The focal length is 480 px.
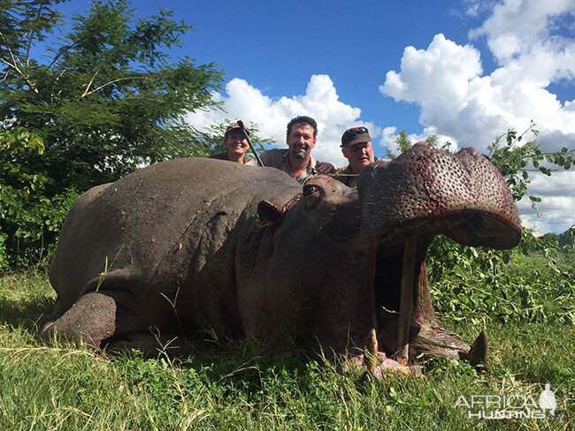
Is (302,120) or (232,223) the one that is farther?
(302,120)

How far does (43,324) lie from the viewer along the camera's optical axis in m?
4.39

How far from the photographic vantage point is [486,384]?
2596 mm

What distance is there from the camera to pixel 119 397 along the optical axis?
7.68ft

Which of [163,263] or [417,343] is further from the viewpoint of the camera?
[163,263]

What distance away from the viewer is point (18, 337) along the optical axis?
3.70m

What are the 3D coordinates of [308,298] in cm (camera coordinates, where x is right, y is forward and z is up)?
(12, 282, -49)

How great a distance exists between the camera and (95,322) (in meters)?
3.46

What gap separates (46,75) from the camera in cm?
877

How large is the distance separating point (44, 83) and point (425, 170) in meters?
8.52

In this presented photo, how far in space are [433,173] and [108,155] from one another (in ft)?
25.8

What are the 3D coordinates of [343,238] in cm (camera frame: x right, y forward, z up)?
(32, 274, -13)

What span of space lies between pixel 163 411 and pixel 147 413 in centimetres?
11

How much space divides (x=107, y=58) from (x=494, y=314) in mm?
8451

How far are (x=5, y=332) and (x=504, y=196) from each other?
151 inches

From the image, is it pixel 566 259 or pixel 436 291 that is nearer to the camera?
pixel 436 291

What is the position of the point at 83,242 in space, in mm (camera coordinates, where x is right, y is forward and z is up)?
(-1857, 4363, -246)

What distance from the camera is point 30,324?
428cm

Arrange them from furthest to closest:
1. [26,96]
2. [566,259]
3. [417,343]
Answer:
[26,96], [566,259], [417,343]

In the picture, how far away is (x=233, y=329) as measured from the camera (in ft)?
11.4

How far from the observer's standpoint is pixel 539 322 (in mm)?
4750

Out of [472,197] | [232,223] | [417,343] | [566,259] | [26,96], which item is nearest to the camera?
[472,197]

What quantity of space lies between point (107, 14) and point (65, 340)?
7.86 metres
